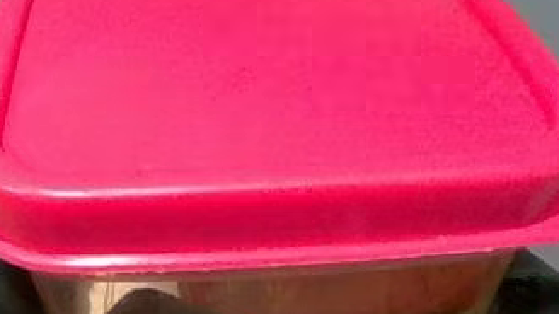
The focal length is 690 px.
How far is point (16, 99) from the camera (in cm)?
7.4
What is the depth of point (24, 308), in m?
0.07
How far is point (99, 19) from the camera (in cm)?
8.6
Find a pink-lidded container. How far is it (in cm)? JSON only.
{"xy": [265, 140], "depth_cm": 6.6}
